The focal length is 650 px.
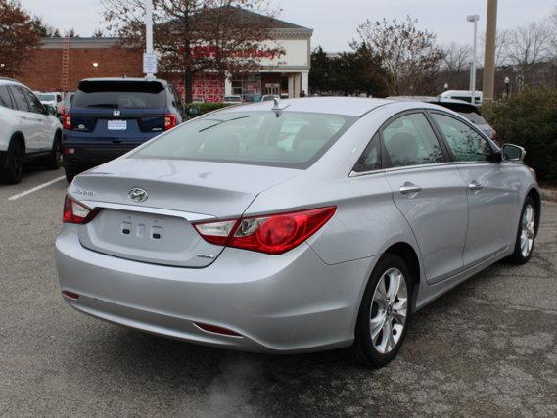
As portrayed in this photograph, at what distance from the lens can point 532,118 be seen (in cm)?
1055

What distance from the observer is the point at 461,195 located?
4408mm

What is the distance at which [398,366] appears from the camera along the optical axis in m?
3.70

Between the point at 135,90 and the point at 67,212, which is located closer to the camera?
the point at 67,212

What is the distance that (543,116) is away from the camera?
10.4 metres

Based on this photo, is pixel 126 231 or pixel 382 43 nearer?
pixel 126 231

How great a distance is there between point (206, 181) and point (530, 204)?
3838 mm

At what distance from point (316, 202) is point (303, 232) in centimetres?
18

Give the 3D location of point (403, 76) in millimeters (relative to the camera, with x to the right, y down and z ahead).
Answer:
(5768, -6083, 29654)

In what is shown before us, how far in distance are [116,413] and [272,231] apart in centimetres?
118

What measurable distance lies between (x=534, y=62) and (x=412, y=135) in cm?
5458

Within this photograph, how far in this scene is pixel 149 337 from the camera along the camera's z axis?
13.5 feet

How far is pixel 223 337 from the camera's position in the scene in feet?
9.93

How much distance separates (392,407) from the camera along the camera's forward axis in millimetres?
3209

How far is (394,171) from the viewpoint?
150 inches

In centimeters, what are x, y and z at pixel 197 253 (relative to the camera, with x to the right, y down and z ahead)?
(-38, 21, 306)

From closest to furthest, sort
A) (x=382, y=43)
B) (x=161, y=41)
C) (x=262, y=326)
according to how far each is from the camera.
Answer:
1. (x=262, y=326)
2. (x=161, y=41)
3. (x=382, y=43)

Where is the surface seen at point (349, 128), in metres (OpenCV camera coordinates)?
(0.41, -0.46, 3.73)

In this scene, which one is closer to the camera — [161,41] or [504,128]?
[504,128]

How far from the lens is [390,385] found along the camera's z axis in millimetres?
3457

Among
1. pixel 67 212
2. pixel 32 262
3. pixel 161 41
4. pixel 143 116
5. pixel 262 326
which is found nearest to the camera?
pixel 262 326

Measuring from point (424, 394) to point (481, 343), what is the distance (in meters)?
0.88

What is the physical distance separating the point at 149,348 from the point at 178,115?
6.76 metres
